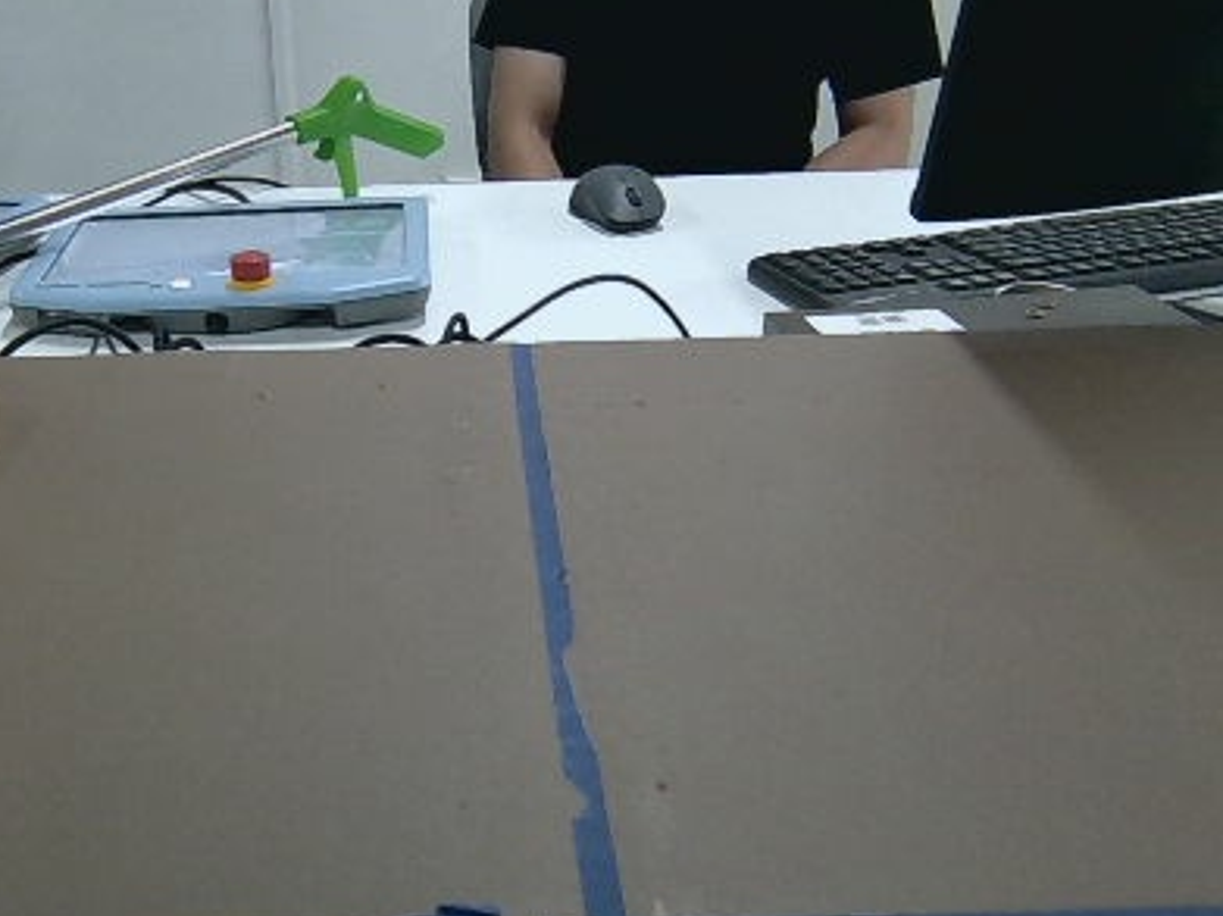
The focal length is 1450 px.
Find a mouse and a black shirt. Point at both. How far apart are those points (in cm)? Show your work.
Mouse: pixel (617, 198), depth ≈ 121.4 cm
Black shirt: pixel (699, 10), depth ≈ 162.1 cm
Difference across the image ≈ 33.6 cm
Depth difference = 162.1 − 121.4 = 40.7 cm
Straight-line distance = √(difference across the image² + depth difference²) = √(33.6² + 40.7²) = 52.8 cm
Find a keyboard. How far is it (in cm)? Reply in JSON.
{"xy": [1171, 245], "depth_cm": 106.0}
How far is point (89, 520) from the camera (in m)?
0.546
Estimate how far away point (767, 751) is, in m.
0.412
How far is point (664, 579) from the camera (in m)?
0.499
